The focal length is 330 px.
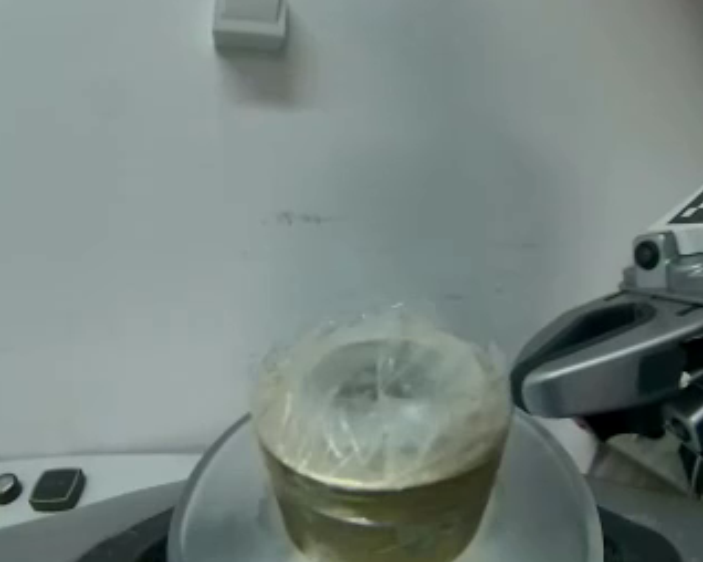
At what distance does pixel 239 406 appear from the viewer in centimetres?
48.0

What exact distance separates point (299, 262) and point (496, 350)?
0.440 m

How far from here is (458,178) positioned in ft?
1.741

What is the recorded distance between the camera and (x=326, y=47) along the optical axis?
16.60 inches

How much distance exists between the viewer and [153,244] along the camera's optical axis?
404 millimetres

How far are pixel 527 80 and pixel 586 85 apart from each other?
20.4cm

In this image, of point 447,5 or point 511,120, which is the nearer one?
point 447,5

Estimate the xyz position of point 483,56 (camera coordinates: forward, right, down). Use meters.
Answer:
(0.498, 0.220, -0.391)

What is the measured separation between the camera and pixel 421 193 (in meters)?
0.514

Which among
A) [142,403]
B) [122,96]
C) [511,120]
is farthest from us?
[511,120]

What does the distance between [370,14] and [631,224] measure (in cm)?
82.5

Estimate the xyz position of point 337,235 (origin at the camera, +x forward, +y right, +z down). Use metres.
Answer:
(0.484, -0.021, -0.066)

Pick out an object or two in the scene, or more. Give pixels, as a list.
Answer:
- clear film lid [381,406]

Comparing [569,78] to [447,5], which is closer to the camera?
[447,5]

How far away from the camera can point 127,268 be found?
0.397m

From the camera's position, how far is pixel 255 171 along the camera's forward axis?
0.430 meters

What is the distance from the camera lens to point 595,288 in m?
0.725

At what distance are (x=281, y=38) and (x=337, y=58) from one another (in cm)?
9.0
